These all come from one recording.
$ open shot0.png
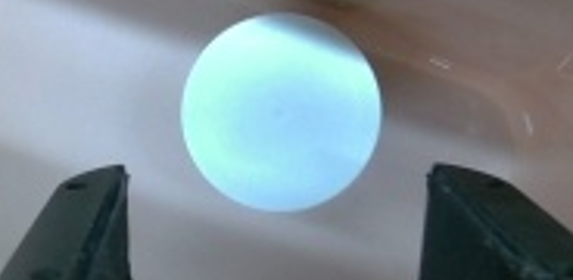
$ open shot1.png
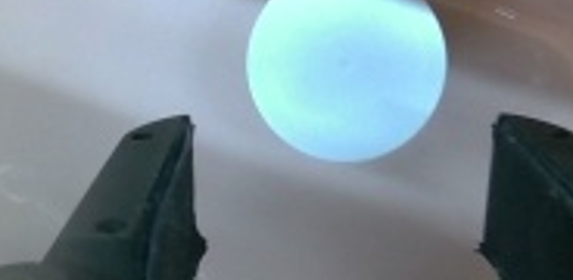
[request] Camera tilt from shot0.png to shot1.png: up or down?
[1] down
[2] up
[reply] [1] down
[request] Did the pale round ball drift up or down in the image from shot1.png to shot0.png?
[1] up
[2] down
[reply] [2] down
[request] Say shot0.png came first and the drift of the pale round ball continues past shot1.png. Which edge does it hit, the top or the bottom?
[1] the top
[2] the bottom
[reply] [1] the top
